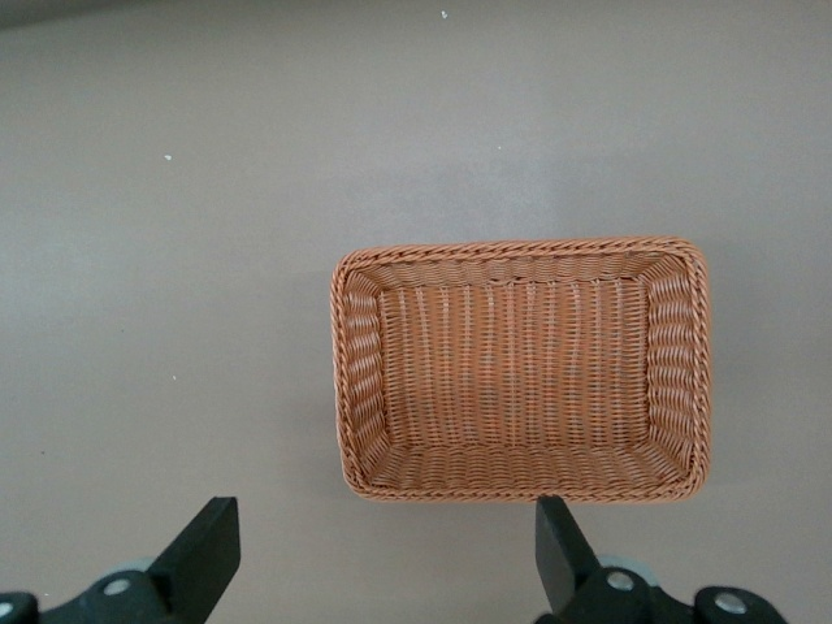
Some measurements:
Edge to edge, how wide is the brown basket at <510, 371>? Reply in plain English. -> I'd say 23.8 cm.
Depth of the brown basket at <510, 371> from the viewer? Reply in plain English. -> That's 51.8 cm.
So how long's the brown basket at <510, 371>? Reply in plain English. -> 33.8 cm.
